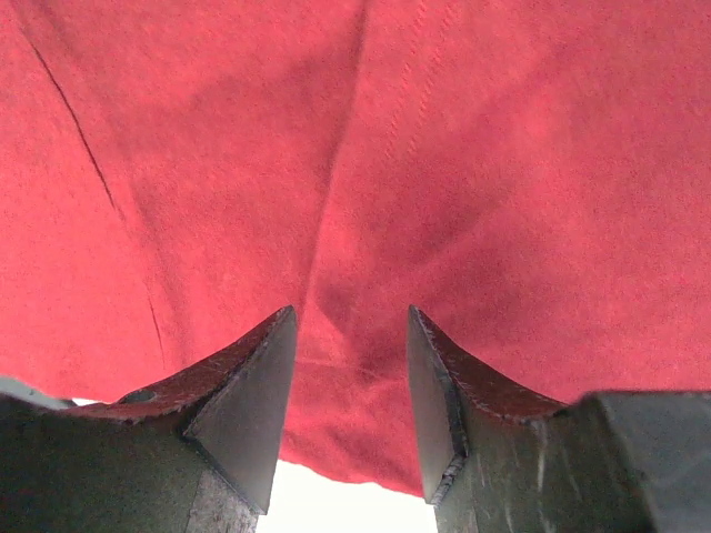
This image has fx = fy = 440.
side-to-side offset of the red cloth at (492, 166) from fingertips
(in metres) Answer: right 0.046m
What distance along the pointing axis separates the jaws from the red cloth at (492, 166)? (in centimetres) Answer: 3.3cm
